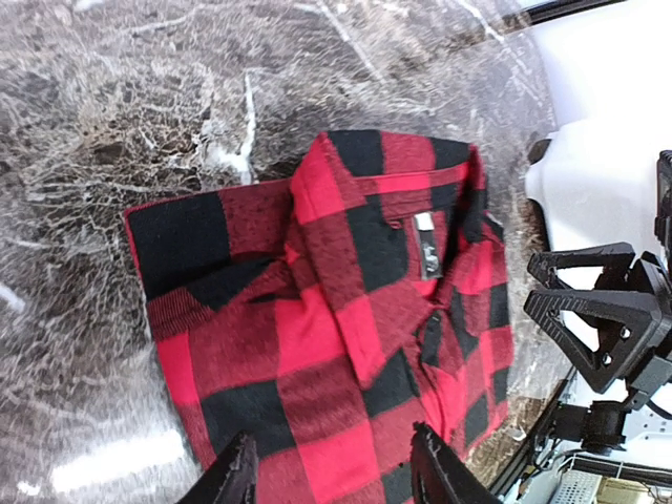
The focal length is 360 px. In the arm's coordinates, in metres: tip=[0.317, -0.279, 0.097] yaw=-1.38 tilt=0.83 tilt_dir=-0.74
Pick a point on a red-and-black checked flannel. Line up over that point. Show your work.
Red-and-black checked flannel: pixel (305, 335)
Where the gripper would land: (243, 394)
Offset right in the picture ~ 0.027 m
Offset up in the picture ~ 0.022 m
Picture right, in the arm's axes = (cos(yaw), sin(yaw)) = (cos(-1.38), sin(-1.38)) = (0.190, -0.982)
Picture up, in the arm's axes = (-sin(yaw), cos(yaw)) = (0.982, 0.190)
Move = offset right * picture right + offset up * picture up = 0.027 * (0.190, -0.982) + 0.022 * (0.982, 0.190) = (0.027, -0.022) m
Target = tip + move = (0.317, -0.279) + (0.027, -0.022) = (0.344, -0.301) m
Distance to move = sqrt(0.027**2 + (-0.022)**2) = 0.035 m
Lined up before moving (within 0.02 m)? 0.035 >= 0.02, so no
